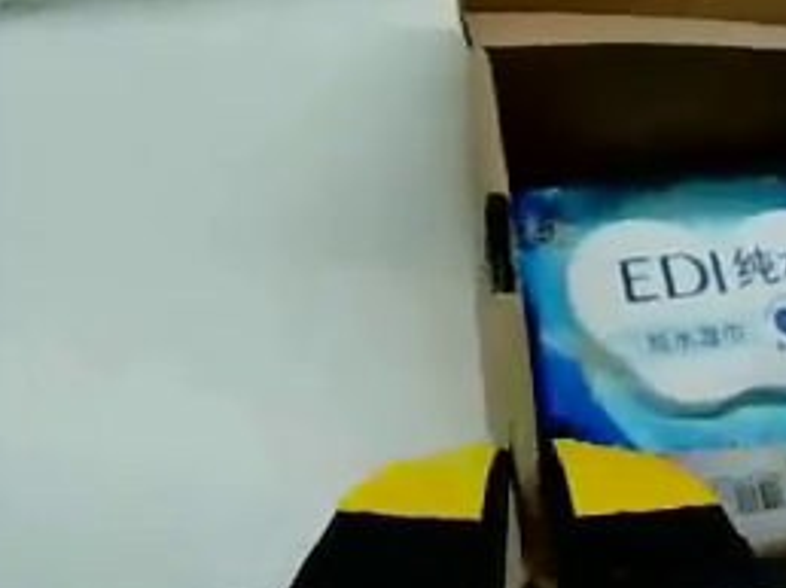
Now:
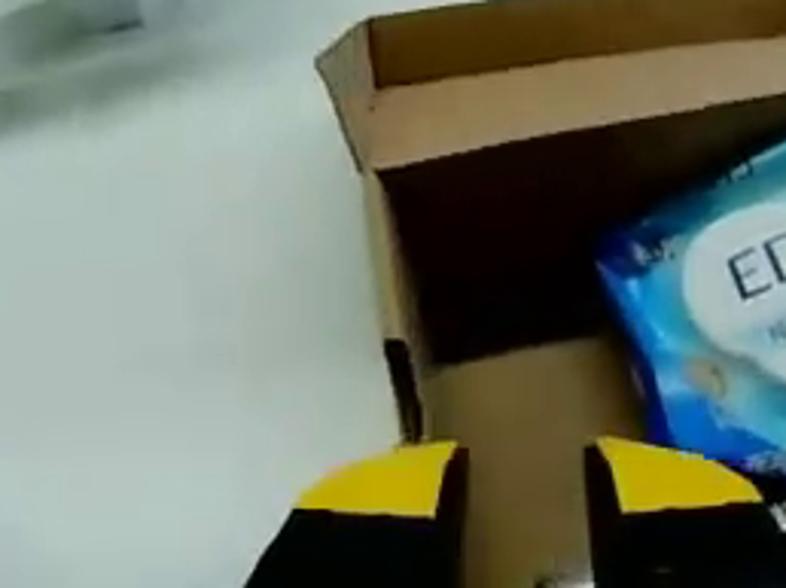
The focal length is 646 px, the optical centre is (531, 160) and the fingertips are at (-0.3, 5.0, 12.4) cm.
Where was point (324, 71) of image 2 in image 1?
out of view
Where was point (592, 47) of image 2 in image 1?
[670, 7]
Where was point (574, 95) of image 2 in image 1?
[663, 31]
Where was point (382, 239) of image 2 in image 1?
[486, 109]
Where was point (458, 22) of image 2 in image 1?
out of view
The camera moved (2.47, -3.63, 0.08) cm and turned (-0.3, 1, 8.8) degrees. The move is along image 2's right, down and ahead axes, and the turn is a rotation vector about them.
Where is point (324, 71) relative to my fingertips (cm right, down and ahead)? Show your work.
Same point in image 1: out of view, so can't triangulate
Depth by eye ≈ 19.0 cm
Right of the camera ≈ -6.3 cm
Down from the camera ≈ -2.7 cm
Offset = (right, down, depth) - fingertips = (-6.3, -2.7, 19.0) - (-0.3, 5.0, 12.4) = (-6.0, -7.7, 6.6) cm
Would closing now pinch that exact spot? no
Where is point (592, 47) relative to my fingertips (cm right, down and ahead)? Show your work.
Same point in image 1: (670, 7)
Lens distortion: too large to triangulate
Depth by eye ≈ 35.8 cm
Right of the camera ≈ 3.5 cm
Down from the camera ≈ -6.4 cm
Offset = (right, down, depth) - fingertips = (3.5, -6.4, 35.8) - (-0.3, 5.0, 12.4) = (3.8, -11.4, 23.4) cm
Would closing now pinch that exact spot? no
